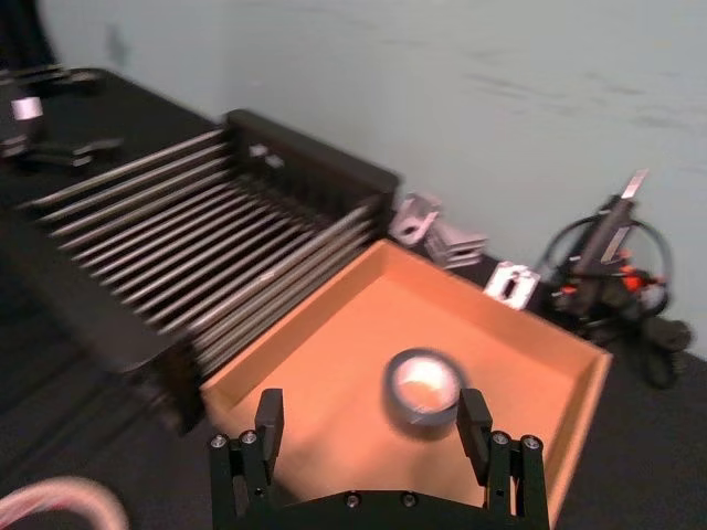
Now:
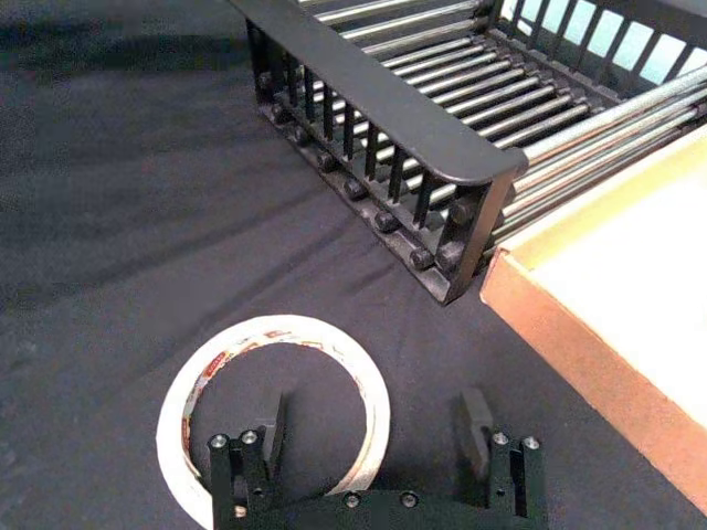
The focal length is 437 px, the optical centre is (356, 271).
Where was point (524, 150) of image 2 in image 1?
[192, 325]
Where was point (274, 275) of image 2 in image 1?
[31, 449]
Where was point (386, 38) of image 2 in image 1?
[142, 202]
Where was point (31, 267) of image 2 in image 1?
out of view
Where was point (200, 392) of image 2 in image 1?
out of view
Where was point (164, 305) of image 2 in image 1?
out of view
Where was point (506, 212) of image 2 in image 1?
[206, 359]
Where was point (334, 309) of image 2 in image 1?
[86, 466]
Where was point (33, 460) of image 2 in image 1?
out of view
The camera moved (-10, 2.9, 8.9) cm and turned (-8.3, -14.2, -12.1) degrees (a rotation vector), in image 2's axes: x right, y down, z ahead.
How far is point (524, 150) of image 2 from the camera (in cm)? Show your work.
Same point in image 1: (192, 325)
Lens distortion: small
Corrected for the turn = (192, 325) rotated by (8.3, 14.2, 12.1) degrees = (306, 238)
Parallax in x = 306 - 524 = -218 px
Pixels from centre = 306 - 356 = -50 px
Depth = (focal length * move right - pixels from centre * move ahead) / parallax = (437 * (-10) - (-50) * 8.9) / (-218) = (-4370 - (-445)) / (-218) = -3925 / (-218) = 18.0 cm
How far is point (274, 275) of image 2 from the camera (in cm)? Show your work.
Same point in image 1: (31, 449)
Lens distortion: small
Corrected for the turn = (31, 449) rotated by (8.3, 14.2, 12.1) degrees = (165, 312)
Parallax in x = 165 - 274 = -109 px
Pixels from centre = 165 - 356 = -191 px
Depth = (focal length * move right - pixels from centre * move ahead) / parallax = (437 * (-10) - (-191) * 8.9) / (-109) = (-4370 - (-1699.9)) / (-109) = -2670.1 / (-109) = 24.5 cm
